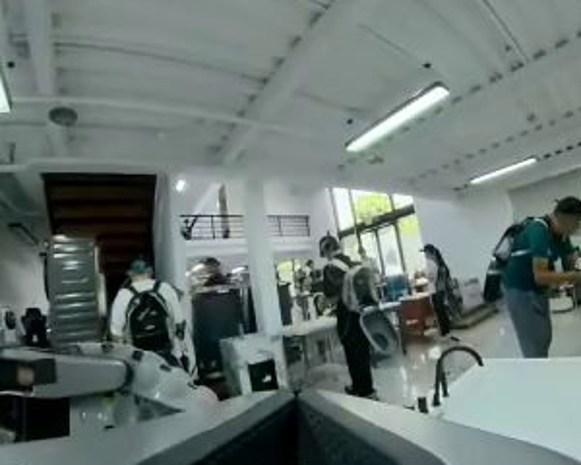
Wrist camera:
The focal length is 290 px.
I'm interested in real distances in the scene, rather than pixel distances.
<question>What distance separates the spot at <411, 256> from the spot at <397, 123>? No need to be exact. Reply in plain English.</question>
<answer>As the crow flies, the spot at <411, 256> to the spot at <397, 123> is 2.9 m.</answer>
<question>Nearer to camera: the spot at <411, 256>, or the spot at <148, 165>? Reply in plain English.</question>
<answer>When the spot at <411, 256> and the spot at <148, 165> are compared by distance to the camera, the closer is the spot at <148, 165>.</answer>
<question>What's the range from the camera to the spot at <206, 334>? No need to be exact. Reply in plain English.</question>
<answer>From the lens, the spot at <206, 334> is about 3.1 m away.</answer>
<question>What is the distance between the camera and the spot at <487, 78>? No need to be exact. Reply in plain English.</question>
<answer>From the lens, the spot at <487, 78> is about 2.3 m away.</answer>
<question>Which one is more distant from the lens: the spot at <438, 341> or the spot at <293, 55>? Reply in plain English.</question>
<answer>When the spot at <438, 341> and the spot at <293, 55> are compared by camera distance, the farther is the spot at <438, 341>.</answer>
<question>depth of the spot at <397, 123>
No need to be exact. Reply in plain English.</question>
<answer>The depth at the spot at <397, 123> is 2.5 m.</answer>
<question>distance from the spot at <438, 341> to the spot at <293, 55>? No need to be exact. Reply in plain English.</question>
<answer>Taking depth into account, the spot at <438, 341> and the spot at <293, 55> are 4.2 m apart.</answer>
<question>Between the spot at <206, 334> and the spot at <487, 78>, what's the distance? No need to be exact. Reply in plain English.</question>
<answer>The straight-line distance between the spot at <206, 334> and the spot at <487, 78> is 3.9 m.</answer>
